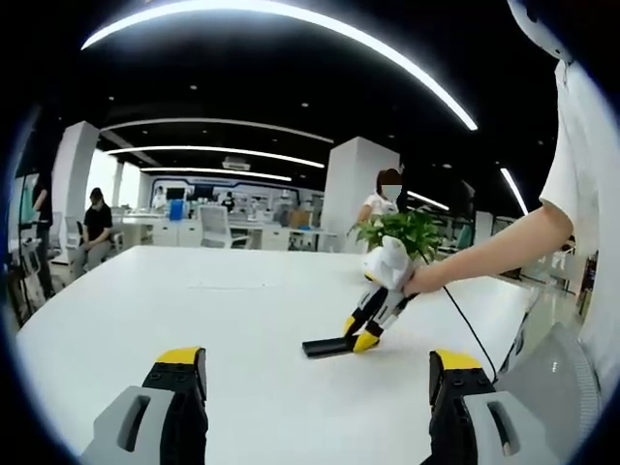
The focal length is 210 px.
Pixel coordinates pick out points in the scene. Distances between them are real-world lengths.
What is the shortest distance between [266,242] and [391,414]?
2672mm

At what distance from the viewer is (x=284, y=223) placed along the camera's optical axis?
3288 millimetres

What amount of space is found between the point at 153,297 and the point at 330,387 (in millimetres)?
454

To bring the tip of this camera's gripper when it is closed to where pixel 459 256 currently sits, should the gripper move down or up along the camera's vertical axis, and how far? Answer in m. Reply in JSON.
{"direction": "up", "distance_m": 0.039}

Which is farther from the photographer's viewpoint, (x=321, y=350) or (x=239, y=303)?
(x=239, y=303)

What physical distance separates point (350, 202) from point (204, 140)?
333.3 centimetres

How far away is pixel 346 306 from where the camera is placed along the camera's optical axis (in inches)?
21.02

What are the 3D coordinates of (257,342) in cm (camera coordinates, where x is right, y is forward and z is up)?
(-11.3, 32.7, -16.6)

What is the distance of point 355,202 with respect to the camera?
3015 mm

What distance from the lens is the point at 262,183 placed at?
4.458m

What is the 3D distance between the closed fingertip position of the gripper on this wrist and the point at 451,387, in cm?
8.8

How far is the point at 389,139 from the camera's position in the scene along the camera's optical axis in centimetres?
289.3

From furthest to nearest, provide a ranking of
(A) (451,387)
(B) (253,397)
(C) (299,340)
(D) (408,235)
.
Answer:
(D) (408,235)
(C) (299,340)
(B) (253,397)
(A) (451,387)

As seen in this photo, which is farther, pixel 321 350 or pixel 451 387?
pixel 321 350

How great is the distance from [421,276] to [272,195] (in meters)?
4.577

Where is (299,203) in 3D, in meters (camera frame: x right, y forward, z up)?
(-0.484, 4.609, 1.043)

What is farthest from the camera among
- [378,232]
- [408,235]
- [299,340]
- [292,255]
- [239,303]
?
[292,255]

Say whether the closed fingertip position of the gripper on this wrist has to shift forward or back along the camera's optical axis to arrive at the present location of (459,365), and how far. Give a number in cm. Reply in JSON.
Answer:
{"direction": "back", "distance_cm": 5.0}

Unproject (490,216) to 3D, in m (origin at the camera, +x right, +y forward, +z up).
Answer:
(5.055, 4.503, 0.983)

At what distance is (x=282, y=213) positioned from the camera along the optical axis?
3372 millimetres

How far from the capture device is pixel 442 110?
174.6 cm

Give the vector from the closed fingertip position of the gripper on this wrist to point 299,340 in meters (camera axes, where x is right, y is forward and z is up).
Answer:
(-0.037, 0.230, -0.119)

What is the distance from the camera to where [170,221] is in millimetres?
2301

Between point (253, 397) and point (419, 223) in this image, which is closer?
point (253, 397)

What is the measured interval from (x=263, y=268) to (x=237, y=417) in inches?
25.53

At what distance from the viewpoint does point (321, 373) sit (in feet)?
0.892

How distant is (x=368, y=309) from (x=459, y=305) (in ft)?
1.538
